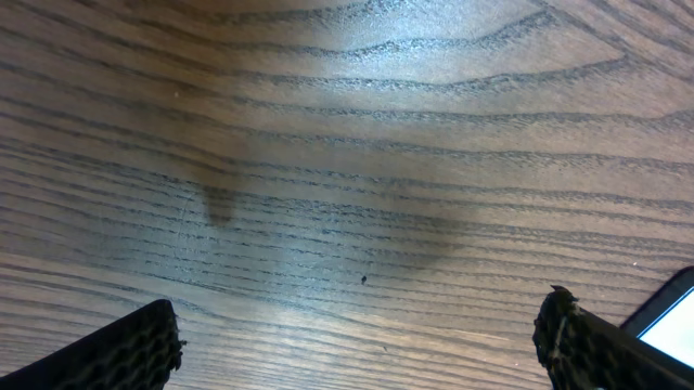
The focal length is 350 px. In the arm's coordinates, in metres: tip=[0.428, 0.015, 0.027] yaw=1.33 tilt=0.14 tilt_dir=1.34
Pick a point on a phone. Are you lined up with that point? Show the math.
Phone: at (662, 323)
Where the gripper would land: (332, 248)
Offset right in the image ≈ 0.152 m
Offset up in the image ≈ -0.048 m
Image right, in the arm's axes = (cos(yaw), sin(yaw)) = (cos(1.33), sin(1.33)) = (0.238, 0.971)
Image up, in the arm's axes = (-sin(yaw), cos(yaw)) = (-0.971, 0.238)
Move = offset right * image right + offset up * image up = 0.152 * (0.238, 0.971) + (-0.048) * (-0.971, 0.238) = (0.083, 0.136) m
Goal = tip + move = (0.428, 0.015) + (0.083, 0.136) = (0.511, 0.151) m
Length of the move = sqrt(0.083^2 + 0.136^2) = 0.159 m
Lined up (within 0.02 m)? 0.159 >= 0.02, so no
